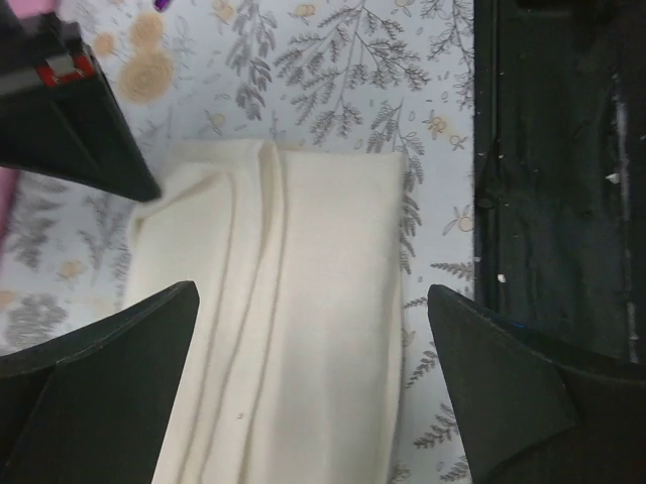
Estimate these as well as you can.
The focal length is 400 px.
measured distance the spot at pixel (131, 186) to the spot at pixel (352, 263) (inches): 5
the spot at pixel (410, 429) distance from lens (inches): 8
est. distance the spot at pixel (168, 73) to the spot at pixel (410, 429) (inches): 11
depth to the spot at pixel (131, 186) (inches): 9
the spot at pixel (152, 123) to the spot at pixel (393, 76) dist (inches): 7
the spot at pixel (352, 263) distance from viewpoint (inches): 9
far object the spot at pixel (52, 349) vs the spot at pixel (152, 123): spot at pixel (152, 123)
